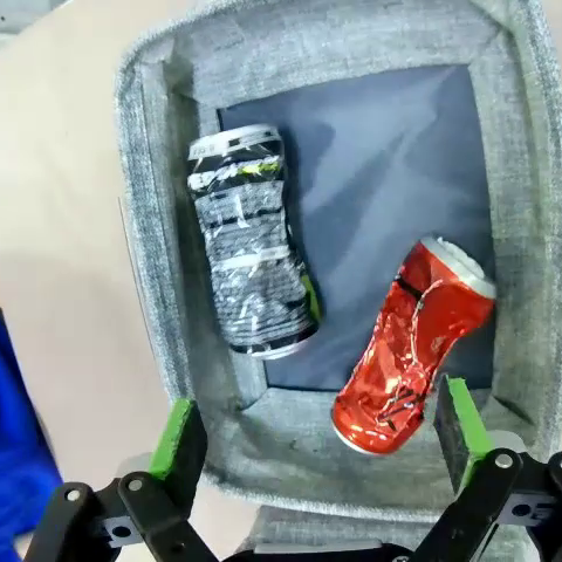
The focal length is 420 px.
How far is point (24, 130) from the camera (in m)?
0.365
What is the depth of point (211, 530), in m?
0.395
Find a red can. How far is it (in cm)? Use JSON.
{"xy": [409, 347], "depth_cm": 21.6}
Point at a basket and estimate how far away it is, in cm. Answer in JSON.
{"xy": [547, 234], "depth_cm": 15.7}
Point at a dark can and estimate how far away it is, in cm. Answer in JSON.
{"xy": [251, 241], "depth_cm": 24.1}
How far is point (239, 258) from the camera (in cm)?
24.4
